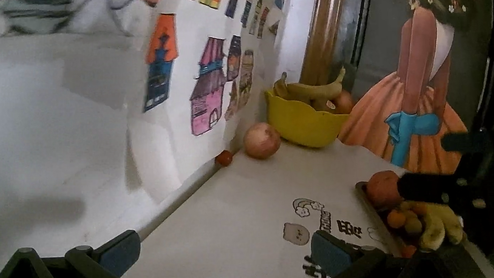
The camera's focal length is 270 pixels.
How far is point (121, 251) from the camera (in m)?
0.11
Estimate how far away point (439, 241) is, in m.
0.28
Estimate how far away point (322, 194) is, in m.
0.40
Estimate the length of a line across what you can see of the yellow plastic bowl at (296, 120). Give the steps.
Physical size ≈ 17.0 cm
Opposite edges: (267, 111), (338, 134)
Size in the image = √((338 − 267)² + (134 − 111)²) = 75 px
